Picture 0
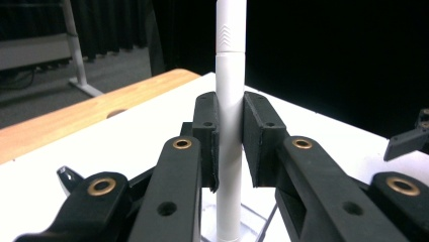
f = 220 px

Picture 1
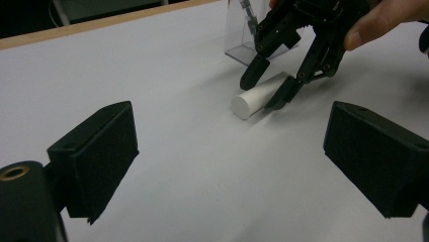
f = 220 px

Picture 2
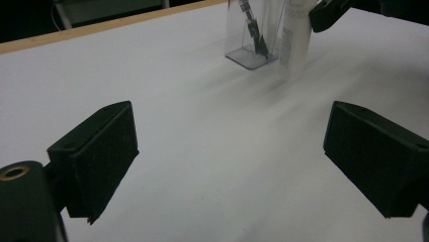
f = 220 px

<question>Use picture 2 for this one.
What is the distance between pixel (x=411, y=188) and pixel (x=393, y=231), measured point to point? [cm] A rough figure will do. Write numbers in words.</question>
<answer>thirteen centimetres</answer>
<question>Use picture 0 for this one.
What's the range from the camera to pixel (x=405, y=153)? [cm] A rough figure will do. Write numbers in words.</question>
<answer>twenty-two centimetres</answer>
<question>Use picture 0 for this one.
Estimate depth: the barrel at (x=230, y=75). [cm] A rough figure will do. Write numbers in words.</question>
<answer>nine centimetres</answer>
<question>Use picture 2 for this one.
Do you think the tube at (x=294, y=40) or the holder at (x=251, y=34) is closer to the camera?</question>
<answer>the tube</answer>
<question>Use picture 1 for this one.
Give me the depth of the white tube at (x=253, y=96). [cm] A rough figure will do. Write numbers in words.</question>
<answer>twenty-three centimetres</answer>
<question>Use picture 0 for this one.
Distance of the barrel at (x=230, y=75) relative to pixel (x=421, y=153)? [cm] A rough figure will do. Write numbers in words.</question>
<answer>forty-four centimetres</answer>
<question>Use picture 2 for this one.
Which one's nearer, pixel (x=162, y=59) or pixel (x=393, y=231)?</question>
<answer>pixel (x=393, y=231)</answer>
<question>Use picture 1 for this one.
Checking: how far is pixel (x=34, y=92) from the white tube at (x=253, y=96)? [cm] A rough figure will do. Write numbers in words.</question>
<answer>twenty-six centimetres</answer>
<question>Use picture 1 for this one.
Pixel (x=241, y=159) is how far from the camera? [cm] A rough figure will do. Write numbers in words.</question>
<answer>twenty centimetres</answer>
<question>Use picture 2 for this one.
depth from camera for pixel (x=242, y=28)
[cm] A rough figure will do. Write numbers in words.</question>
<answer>thirty centimetres</answer>
